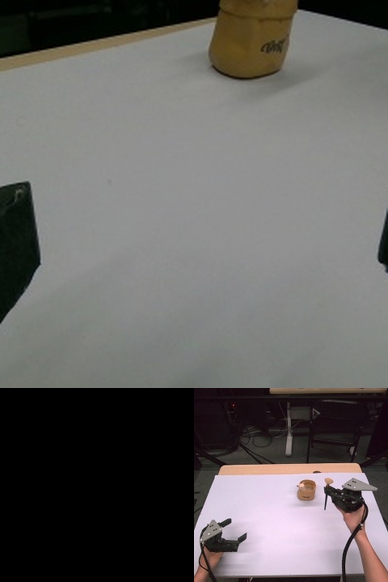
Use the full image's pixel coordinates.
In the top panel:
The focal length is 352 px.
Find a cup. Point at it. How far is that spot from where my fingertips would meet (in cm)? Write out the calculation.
Where the fingertips would meet: at (215, 200), depth ≈ 11.2 cm
Cup: at (254, 39), depth ≈ 33.8 cm
Forward = object depth - fingertip depth = 33.8 - 11.2 = 22.6 cm
Right of the fingertips ≈ 5.8 cm
Down from the fingertips ≈ -15.2 cm
Distance = √(forward² + right² + down²) = √(22.6² + 5.8² + (-15.2)²) = 27.8 cm
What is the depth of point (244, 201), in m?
0.218
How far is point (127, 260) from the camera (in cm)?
17.7
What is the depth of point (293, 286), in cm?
17.0
